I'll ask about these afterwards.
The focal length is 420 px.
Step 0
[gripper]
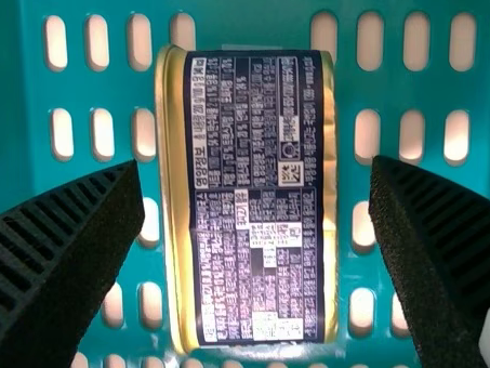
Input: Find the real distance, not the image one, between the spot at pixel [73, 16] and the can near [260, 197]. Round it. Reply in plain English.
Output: The real-world distance between the spot at pixel [73, 16] and the can near [260, 197] is approximately 0.12 m.
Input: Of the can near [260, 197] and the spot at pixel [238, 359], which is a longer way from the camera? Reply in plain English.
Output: Of the can near [260, 197] and the spot at pixel [238, 359], the more distant from the viewpoint is the spot at pixel [238, 359].
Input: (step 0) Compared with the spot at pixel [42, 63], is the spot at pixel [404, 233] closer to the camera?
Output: yes
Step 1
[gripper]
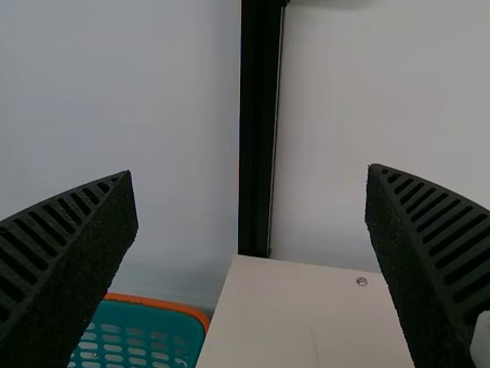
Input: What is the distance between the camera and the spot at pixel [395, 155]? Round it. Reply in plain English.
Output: Measured from the camera, the spot at pixel [395, 155] is 0.51 m away.
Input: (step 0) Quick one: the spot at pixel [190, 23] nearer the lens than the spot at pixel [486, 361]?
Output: no
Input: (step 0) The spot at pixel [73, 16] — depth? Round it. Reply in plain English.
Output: From where the picture was taken, the spot at pixel [73, 16] is about 0.17 m away.
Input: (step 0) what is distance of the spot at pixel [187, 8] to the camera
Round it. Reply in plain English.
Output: The spot at pixel [187, 8] has a depth from the camera of 0.17 m.
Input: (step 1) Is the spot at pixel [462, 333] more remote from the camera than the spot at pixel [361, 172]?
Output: no
